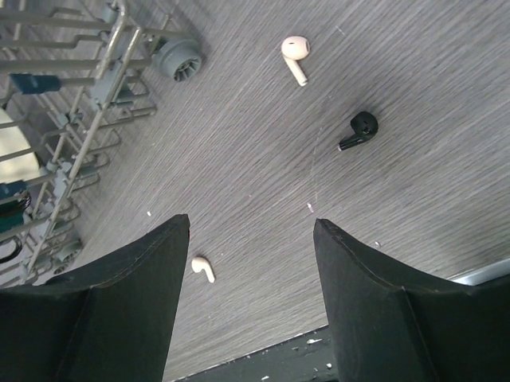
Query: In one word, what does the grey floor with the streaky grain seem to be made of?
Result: Wood
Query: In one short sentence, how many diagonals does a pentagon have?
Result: A pentagon has five diagonals.
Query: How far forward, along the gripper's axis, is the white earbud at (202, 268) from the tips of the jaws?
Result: Roughly 62 millimetres.
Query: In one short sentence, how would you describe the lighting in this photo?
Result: The lighting is dim and fairly even, with no harsh shadows.
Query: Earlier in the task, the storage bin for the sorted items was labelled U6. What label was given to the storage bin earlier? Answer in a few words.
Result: It was labelled U6
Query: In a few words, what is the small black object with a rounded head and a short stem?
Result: A black wireless earbud
